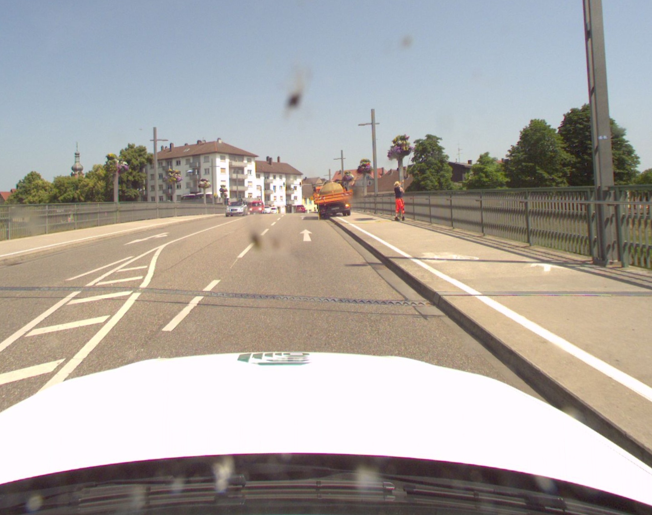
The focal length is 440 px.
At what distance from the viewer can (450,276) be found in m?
7.60

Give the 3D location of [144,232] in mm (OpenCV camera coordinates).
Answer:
(-8964, -1183, 20795)

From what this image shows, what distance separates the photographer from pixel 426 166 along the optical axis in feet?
239

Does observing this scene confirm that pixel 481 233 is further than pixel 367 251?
Yes

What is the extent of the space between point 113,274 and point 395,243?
7171mm

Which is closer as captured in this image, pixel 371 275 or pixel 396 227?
pixel 371 275

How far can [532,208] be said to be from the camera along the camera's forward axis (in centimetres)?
1033

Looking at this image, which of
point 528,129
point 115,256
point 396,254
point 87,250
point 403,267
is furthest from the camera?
point 528,129

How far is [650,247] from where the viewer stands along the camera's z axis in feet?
23.5

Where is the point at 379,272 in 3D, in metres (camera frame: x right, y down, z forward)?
(0.98, 0.25, 8.88)

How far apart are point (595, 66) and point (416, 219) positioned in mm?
12432

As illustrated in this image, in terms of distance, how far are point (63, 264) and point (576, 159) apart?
3160 inches

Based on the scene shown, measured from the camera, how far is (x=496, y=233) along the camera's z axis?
40.2ft

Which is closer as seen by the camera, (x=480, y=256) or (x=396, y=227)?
(x=480, y=256)

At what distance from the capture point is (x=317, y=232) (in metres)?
18.2

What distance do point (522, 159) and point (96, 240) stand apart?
74.2 metres

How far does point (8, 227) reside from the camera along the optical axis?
49.8 feet

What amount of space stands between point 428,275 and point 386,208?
19.5 meters

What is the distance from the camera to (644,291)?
243 inches

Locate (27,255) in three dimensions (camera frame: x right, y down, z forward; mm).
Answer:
(-8400, -8, 11574)

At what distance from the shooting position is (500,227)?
39.2ft

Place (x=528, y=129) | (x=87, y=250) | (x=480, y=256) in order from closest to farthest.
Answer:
(x=480, y=256) → (x=87, y=250) → (x=528, y=129)

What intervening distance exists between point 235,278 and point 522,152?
78789 millimetres
